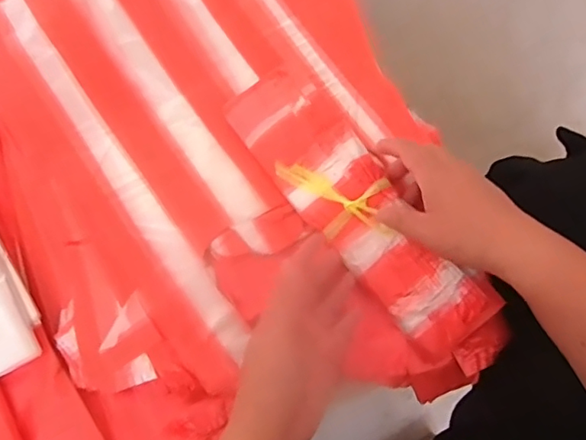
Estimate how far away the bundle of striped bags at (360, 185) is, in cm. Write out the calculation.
Edges: (253, 84), (472, 342)
Actual size ≈ 31.4 cm
Size in the image = sqrt((472 - 253)^2 + (342 - 84)^2) = 338 px
Focal length ≈ 520 px
Depth = focal length * actual size / size in the image = 520 * 31.4 / 338 = 48.3 cm
